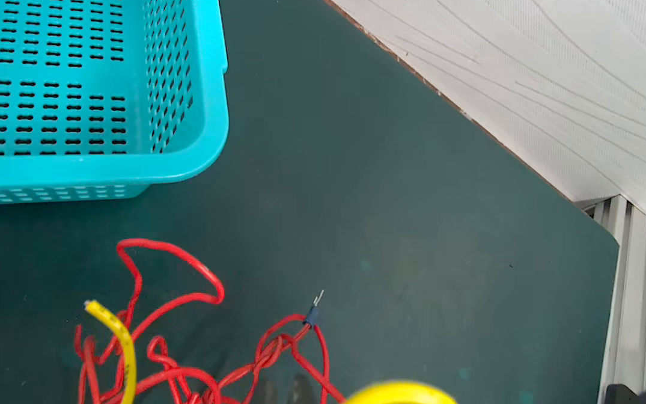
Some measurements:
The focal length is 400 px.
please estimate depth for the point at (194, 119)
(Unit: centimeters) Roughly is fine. 21 cm
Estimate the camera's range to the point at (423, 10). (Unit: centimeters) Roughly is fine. 46 cm
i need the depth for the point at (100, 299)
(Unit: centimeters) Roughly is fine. 24 cm
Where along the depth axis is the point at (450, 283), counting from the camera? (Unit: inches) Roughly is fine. 14 in
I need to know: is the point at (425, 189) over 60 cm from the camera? Nope
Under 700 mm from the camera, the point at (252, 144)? Yep
